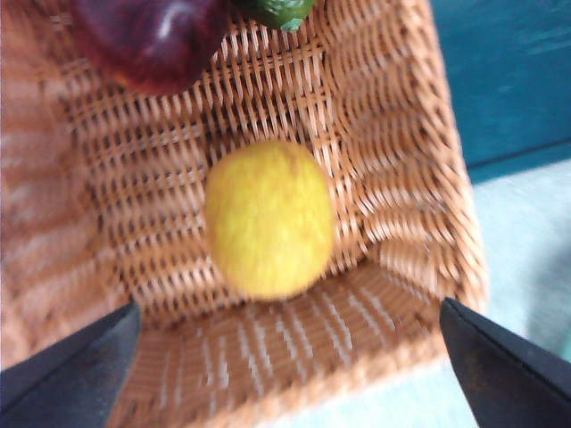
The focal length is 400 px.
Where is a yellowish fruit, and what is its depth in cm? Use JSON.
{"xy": [270, 218], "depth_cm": 16.5}
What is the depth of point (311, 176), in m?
0.175
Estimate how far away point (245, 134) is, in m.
0.207
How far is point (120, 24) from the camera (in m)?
0.145
